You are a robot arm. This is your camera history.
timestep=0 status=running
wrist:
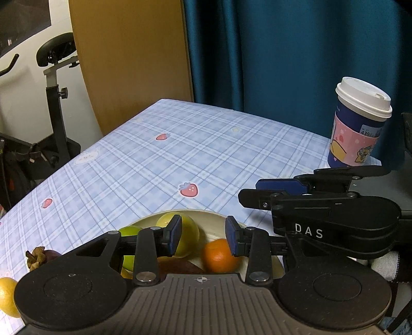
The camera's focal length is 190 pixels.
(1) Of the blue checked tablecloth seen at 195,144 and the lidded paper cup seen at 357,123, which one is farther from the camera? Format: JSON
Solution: {"answer": "blue checked tablecloth"}
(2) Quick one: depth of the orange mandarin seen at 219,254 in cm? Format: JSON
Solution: {"answer_cm": 14.5}
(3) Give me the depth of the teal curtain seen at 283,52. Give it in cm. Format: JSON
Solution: {"answer_cm": 29.6}
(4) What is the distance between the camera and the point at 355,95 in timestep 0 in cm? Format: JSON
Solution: {"answer_cm": 14.8}
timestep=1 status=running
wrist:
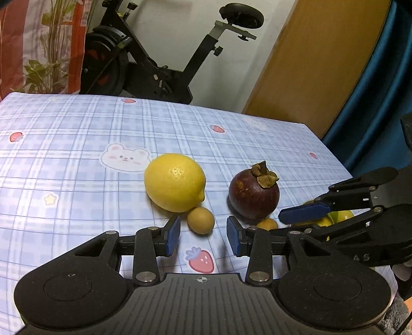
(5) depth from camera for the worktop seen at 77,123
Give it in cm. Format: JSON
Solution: {"answer_cm": 22.3}
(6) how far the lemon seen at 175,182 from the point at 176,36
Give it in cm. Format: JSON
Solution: {"answer_cm": 108.5}
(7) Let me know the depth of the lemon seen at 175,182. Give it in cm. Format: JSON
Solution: {"answer_cm": 15.1}
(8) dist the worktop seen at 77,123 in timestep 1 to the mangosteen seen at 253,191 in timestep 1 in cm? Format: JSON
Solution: {"answer_cm": 24.6}
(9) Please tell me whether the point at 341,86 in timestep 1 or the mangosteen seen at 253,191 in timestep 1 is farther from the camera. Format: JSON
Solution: {"answer": "point at 341,86 in timestep 1"}
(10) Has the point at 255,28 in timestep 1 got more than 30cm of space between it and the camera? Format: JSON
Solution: {"answer": true}
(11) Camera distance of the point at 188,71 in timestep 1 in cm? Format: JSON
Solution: {"answer_cm": 79.2}
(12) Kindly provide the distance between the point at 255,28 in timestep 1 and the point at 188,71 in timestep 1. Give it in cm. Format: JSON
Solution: {"answer_cm": 36.7}
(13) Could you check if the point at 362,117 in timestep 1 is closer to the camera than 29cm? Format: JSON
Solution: {"answer": false}
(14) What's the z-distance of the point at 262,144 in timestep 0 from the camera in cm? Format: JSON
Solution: {"answer_cm": 30.2}
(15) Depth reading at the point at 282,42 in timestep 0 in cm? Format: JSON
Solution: {"answer_cm": 28.4}
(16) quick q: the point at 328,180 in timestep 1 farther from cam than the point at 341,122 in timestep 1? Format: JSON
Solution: {"answer": false}
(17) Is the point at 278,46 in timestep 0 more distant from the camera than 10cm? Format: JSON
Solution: {"answer": true}
